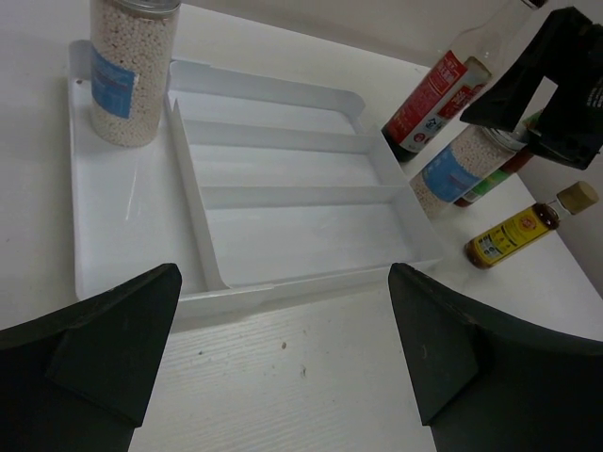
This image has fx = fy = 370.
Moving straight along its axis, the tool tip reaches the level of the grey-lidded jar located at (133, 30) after 186 mm.
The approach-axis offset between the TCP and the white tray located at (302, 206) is 195 mm.
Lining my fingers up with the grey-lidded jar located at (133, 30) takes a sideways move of 107 mm to the left.
